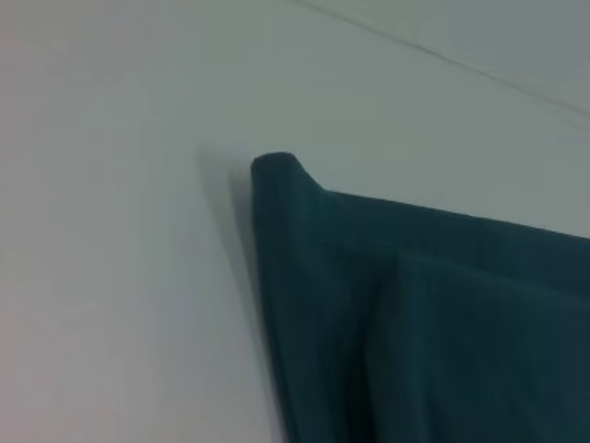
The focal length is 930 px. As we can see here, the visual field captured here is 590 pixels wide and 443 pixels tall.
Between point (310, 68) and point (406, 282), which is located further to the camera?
point (310, 68)

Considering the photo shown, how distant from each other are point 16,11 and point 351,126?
111mm

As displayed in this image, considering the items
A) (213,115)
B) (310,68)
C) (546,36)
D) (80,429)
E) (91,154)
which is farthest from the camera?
(546,36)

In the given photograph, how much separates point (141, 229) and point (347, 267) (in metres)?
0.06

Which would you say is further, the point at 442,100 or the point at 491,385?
the point at 442,100

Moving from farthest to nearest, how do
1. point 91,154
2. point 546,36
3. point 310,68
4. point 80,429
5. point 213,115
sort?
point 546,36
point 310,68
point 213,115
point 91,154
point 80,429

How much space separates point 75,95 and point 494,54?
0.20 metres

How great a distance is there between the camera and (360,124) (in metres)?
0.31

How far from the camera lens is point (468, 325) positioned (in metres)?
0.26

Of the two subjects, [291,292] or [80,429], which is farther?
[291,292]

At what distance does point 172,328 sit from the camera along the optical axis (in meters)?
0.22

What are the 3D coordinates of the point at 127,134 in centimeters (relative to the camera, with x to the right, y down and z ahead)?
(-4.6, -2.4, 25.5)

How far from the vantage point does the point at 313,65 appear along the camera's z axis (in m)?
0.32

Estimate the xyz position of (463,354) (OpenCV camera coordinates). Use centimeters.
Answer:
(4.6, 3.6, 25.7)

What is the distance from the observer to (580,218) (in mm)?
343

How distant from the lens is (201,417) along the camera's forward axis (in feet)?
0.69

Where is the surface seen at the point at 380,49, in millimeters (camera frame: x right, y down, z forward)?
(32, -65, 348)

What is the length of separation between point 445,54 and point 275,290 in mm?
167

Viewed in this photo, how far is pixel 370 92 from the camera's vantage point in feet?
1.07

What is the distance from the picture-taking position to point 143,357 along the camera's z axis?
0.21m

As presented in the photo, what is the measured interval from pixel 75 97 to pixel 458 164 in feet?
0.45

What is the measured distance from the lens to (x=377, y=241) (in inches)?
10.72

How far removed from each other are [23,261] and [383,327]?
0.09 metres
